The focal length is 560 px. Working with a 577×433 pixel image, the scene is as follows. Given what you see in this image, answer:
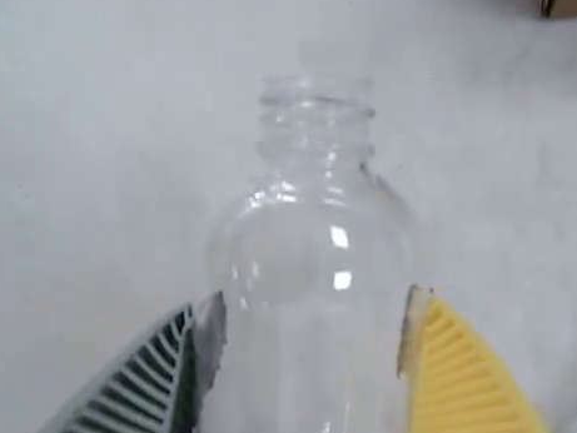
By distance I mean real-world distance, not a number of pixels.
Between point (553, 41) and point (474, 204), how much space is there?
0.071 meters

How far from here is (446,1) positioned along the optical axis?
225mm

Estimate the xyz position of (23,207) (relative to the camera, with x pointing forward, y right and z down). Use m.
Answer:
(0.229, -0.108, -0.004)

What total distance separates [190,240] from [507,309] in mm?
112

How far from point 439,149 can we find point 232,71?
89mm

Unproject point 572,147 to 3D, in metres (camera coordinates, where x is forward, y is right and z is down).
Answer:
(0.198, 0.098, -0.024)

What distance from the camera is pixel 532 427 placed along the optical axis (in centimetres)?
10.1

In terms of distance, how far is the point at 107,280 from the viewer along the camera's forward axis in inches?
8.35

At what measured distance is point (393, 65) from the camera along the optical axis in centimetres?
22.1

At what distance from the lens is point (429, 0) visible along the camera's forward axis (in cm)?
22.6

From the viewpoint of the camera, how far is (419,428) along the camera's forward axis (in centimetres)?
10.5

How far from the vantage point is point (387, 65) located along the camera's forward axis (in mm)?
221

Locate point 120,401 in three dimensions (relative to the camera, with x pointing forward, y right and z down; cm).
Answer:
(10.7, -3.2, 3.5)

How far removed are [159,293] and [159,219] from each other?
2.8cm

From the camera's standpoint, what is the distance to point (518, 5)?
218mm

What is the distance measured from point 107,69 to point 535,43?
0.566ft

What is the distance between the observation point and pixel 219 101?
22.7 centimetres

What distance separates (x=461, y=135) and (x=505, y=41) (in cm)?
4.2
